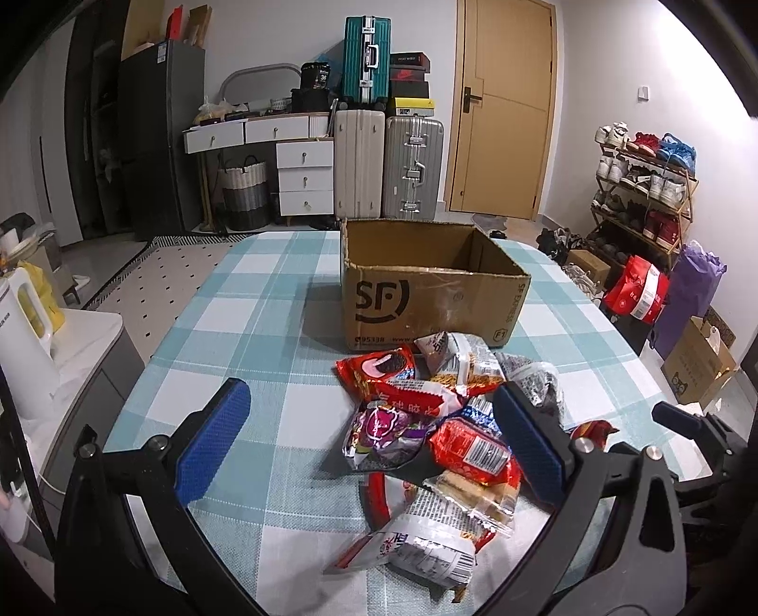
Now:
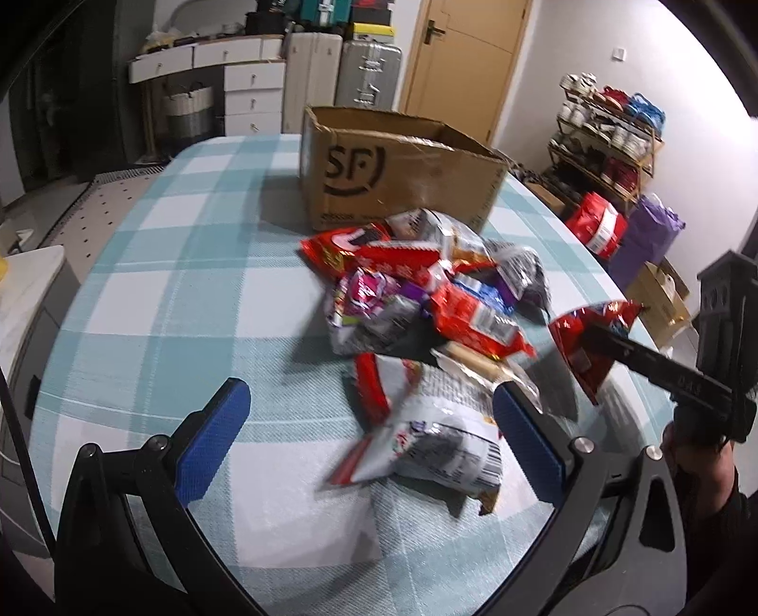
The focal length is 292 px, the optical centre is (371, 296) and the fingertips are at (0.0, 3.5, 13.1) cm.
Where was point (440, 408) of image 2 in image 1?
[422, 525]
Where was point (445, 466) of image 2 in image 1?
[421, 565]
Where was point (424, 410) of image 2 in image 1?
[409, 526]
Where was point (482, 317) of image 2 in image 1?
[476, 452]
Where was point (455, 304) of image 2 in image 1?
[452, 442]
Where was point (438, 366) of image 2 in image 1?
[431, 491]
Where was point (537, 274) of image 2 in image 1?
[549, 392]
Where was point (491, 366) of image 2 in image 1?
[476, 494]
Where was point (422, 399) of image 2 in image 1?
[410, 517]
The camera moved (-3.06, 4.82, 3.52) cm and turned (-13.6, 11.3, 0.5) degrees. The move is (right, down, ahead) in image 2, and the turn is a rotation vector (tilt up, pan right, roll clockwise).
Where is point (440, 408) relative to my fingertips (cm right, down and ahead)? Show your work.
Match in image 1: (422, 525)
Lens distortion: too large to triangulate
Estimated depth ≈ 13.0 cm
Right of the camera ≈ 3.3 cm
Down from the camera ≈ 5.4 cm
From the fingertips = (right, down, depth) - fingertips = (3.3, 5.4, 13.0) - (0.0, 3.5, 13.1) = (3.3, 1.9, -0.1) cm
If I closed now, would that point be between the fingertips? maybe
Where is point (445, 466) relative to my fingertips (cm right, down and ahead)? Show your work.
Match in image 1: (421, 565)
Lens distortion: too large to triangulate
Estimated depth ≈ 12.0 cm
Right of the camera ≈ 3.6 cm
Down from the camera ≈ 8.2 cm
From the fingertips = (right, down, depth) - fingertips = (3.6, 8.2, 12.0) - (0.0, 3.5, 13.1) = (3.6, 4.7, -1.1) cm
If I closed now, would that point be between the fingertips? no
